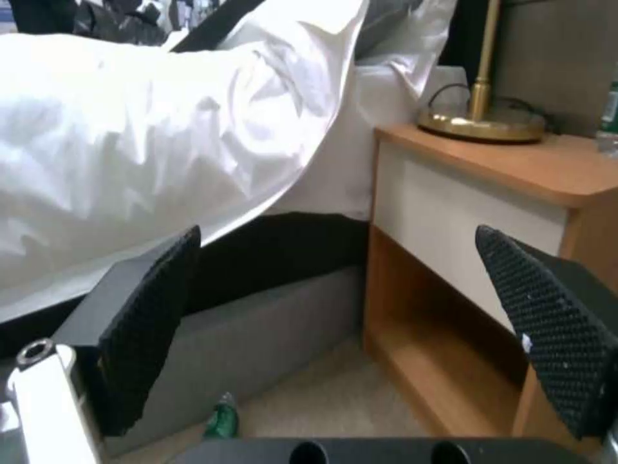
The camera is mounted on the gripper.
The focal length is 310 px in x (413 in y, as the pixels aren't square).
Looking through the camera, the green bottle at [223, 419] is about 24.1 in away.
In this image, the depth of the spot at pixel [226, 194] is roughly 19.8 in.
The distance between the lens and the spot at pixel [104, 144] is 17.1 in.
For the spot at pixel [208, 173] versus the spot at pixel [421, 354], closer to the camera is the spot at pixel [208, 173].
